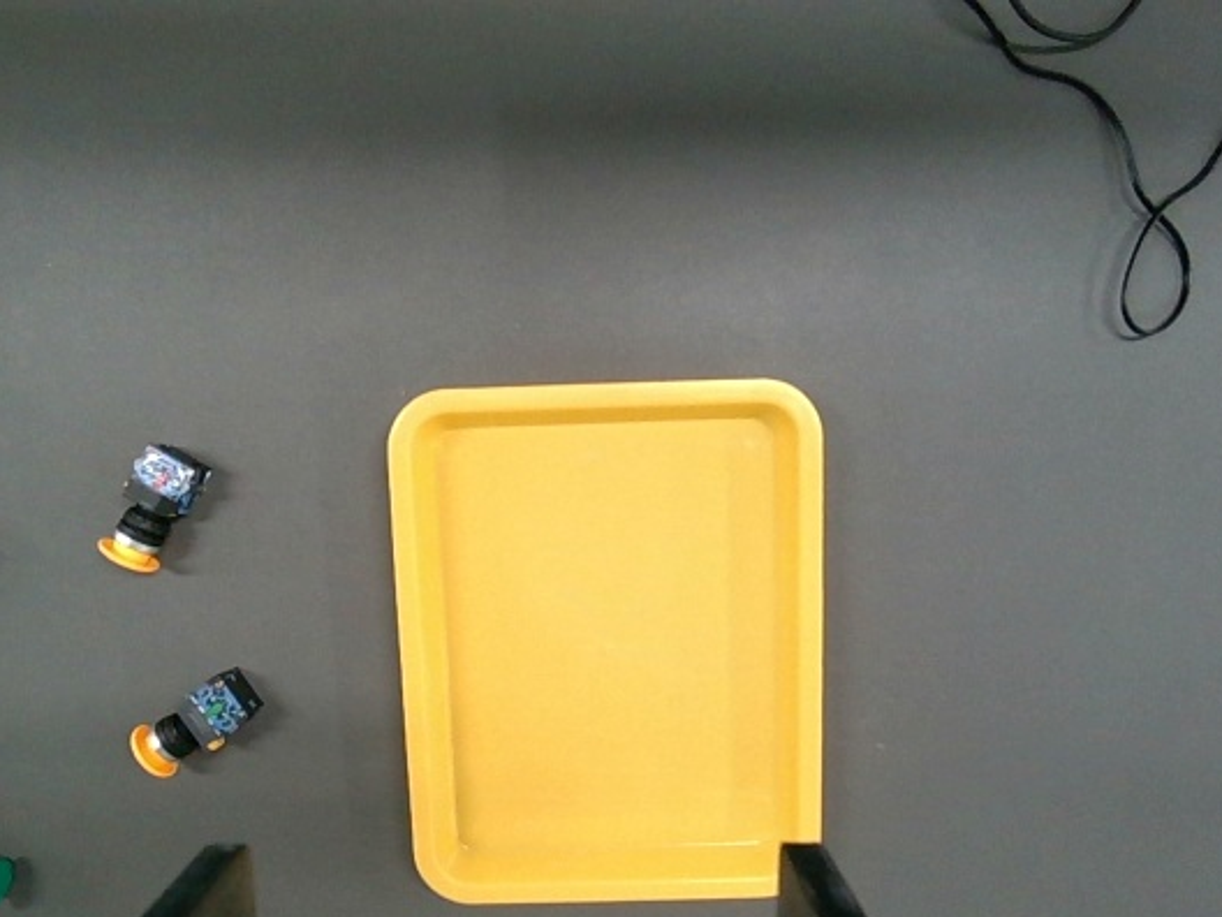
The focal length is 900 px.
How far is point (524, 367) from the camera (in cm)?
56.8
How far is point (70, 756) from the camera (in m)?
0.615
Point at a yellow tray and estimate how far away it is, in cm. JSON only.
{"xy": [609, 545], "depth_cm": 57.8}
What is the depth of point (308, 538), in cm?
58.9
